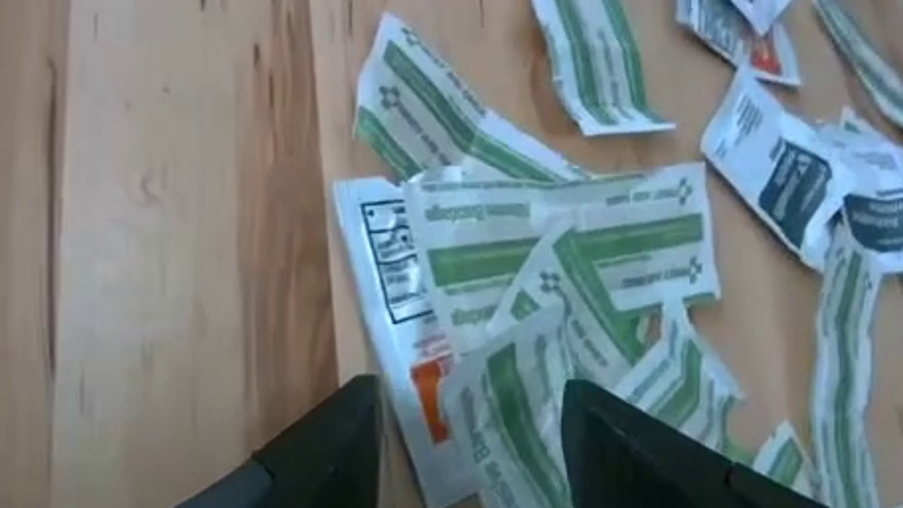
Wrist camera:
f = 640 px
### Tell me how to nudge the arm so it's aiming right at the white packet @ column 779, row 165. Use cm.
10.0 centimetres to the right, 2.9 centimetres up

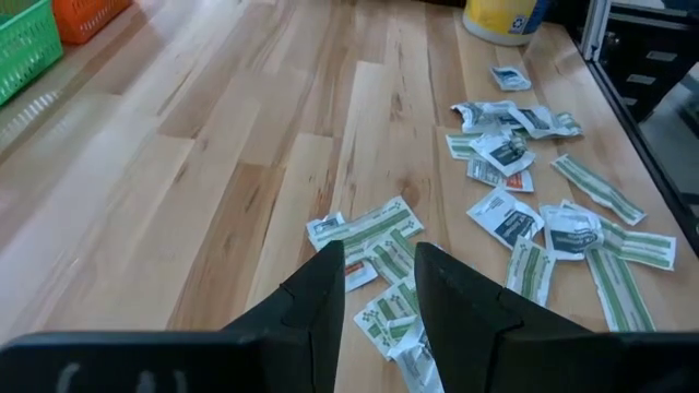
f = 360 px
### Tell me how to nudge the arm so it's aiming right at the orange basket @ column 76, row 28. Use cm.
30.4 centimetres to the left, 9.9 centimetres up

